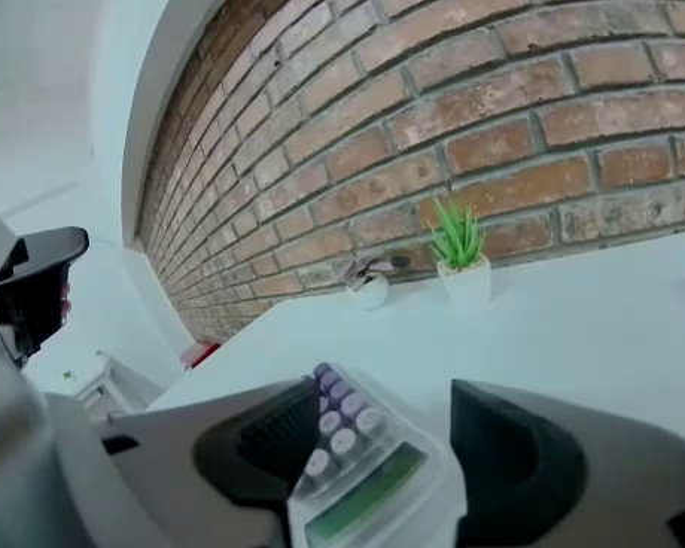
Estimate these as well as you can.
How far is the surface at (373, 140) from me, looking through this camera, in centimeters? 28.3 cm.
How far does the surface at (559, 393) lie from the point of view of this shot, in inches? Depth: 3.7 in.
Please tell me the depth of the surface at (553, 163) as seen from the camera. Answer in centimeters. The surface at (553, 163) sits about 16.8 cm away.
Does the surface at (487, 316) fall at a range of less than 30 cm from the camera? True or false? true
